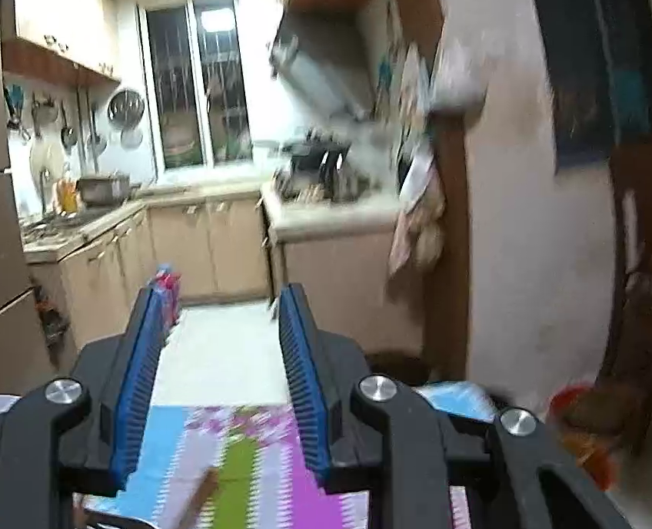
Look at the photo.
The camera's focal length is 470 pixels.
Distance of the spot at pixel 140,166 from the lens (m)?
It's roughly 3.242 m from the lens.
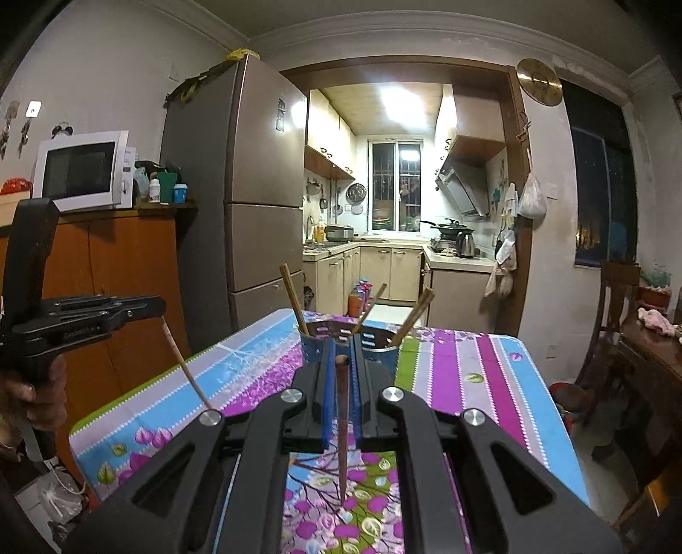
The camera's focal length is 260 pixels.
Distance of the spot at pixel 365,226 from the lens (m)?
It's roughly 3.612 m from the lens.
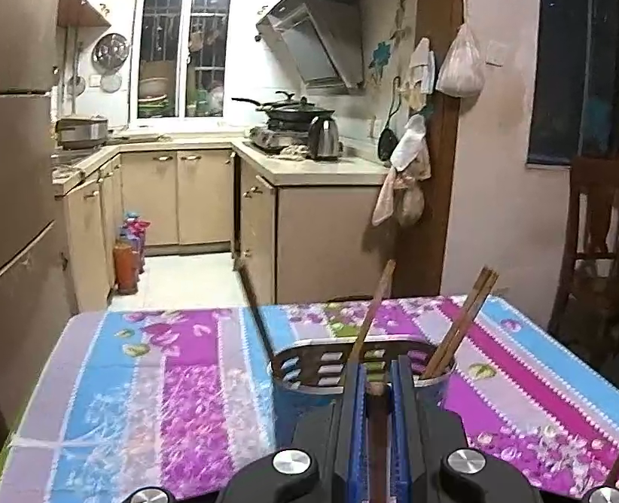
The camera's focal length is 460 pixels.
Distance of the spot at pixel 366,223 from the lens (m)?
It's roughly 1.887 m from the lens.
